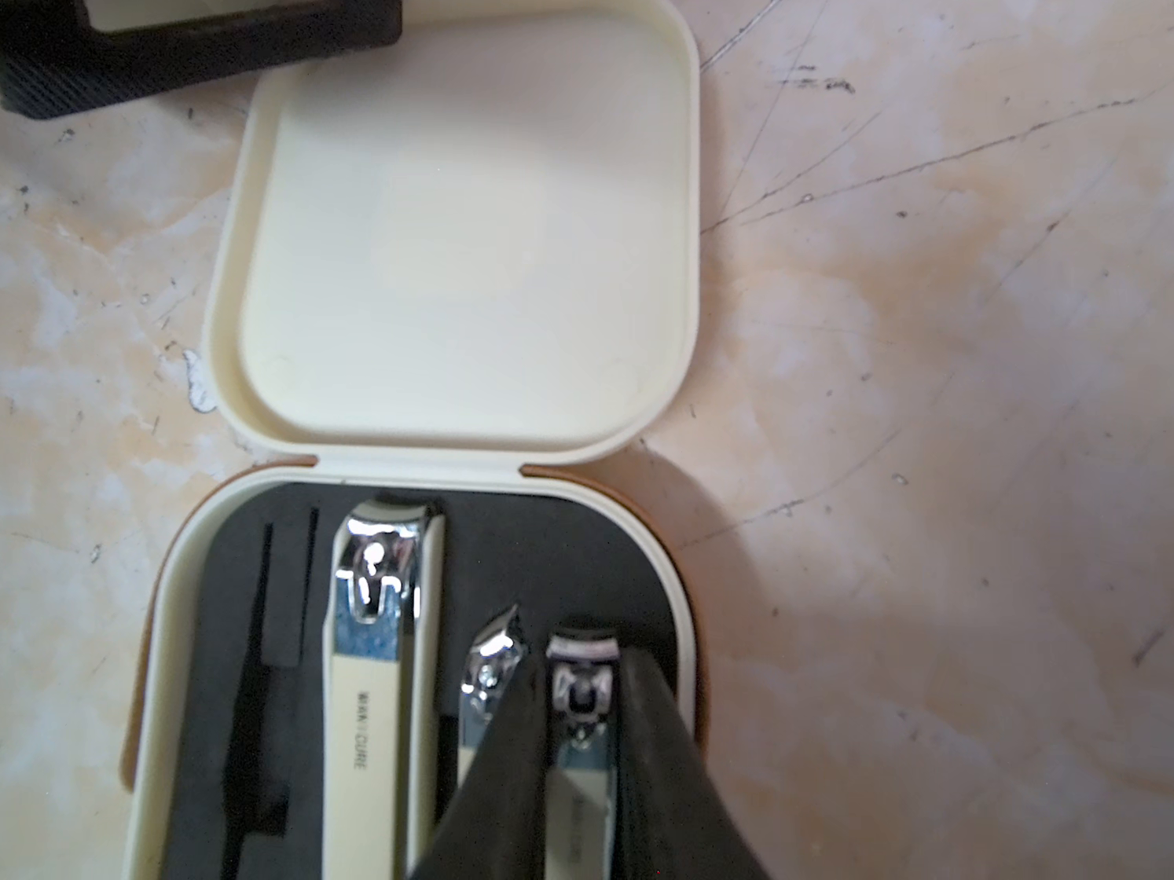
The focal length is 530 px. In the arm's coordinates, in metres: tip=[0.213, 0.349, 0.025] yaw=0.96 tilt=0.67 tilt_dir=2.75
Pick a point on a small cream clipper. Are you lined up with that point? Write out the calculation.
Small cream clipper: pixel (581, 721)
Going straight down, the gripper lands at: (574, 705)
Gap right in the picture ≈ 0.002 m
Gap up in the picture ≈ 0.000 m
Picture right, in the arm's axes = (cos(yaw), sin(yaw)) = (cos(0.96), sin(0.96)) = (0.574, 0.819)
Picture up, in the arm's axes = (-sin(yaw), cos(yaw)) = (-0.819, 0.574)
Move = gap right × picture right + gap up × picture up = 0.002 × (0.574, 0.819) + 0.000 × (-0.819, 0.574) = (0.001, 0.002) m
New position = tip + move = (0.213, 0.349) + (0.001, 0.002) = (0.214, 0.351) m
Distance to move = √(0.001² + 0.002²) = 0.002 m
Lined up (within 0.02 m)? 0.002 < 0.02, so yes
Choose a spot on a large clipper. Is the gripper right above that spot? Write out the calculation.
Large clipper: pixel (381, 671)
Going straight down, the gripper lands at: (574, 705)
Gap right in the picture ≈ -0.040 m
Gap up in the picture ≈ 0.003 m
Picture right, in the arm's axes = (cos(yaw), sin(yaw)) = (cos(0.96), sin(0.96)) = (0.574, 0.819)
Picture up, in the arm's axes = (-sin(yaw), cos(yaw)) = (-0.819, 0.574)
Move = gap right × picture right + gap up × picture up = -0.040 × (0.574, 0.819) + 0.003 × (-0.819, 0.574) = (-0.025, -0.031) m
New position = tip + move = (0.213, 0.349) + (-0.025, -0.031) = (0.188, 0.318) m
Distance to move = √((-0.025)² + (-0.031)²) = 0.040 m
Lined up (within 0.02 m)? 0.040 ≥ 0.02, so no
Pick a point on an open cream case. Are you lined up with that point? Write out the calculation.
Open cream case: pixel (462, 224)
Going straight down, the gripper lands at: (574, 705)
Gap right in the picture ≈ -0.029 m
Gap up in the picture ≈ 0.094 m
Picture right, in the arm's axes = (cos(yaw), sin(yaw)) = (cos(0.96), sin(0.96)) = (0.574, 0.819)
Picture up, in the arm's axes = (-sin(yaw), cos(yaw)) = (-0.819, 0.574)
Move = gap right × picture right + gap up × picture up = -0.029 × (0.574, 0.819) + 0.094 × (-0.819, 0.574) = (-0.094, 0.030) m
New position = tip + move = (0.213, 0.349) + (-0.094, 0.030) = (0.119, 0.379) m
Distance to move = √((-0.094)² + 0.030²) = 0.099 m
Lined up (within 0.02 m)? 0.099 ≥ 0.02, so no
